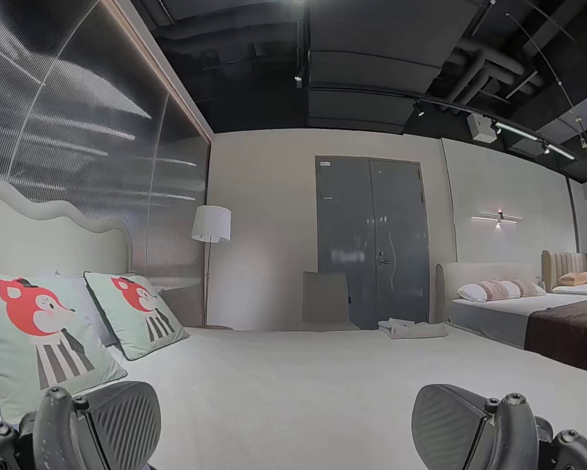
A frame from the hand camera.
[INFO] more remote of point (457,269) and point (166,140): point (457,269)
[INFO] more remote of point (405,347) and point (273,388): point (405,347)
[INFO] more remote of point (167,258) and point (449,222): point (449,222)
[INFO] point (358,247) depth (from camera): 2.93 m
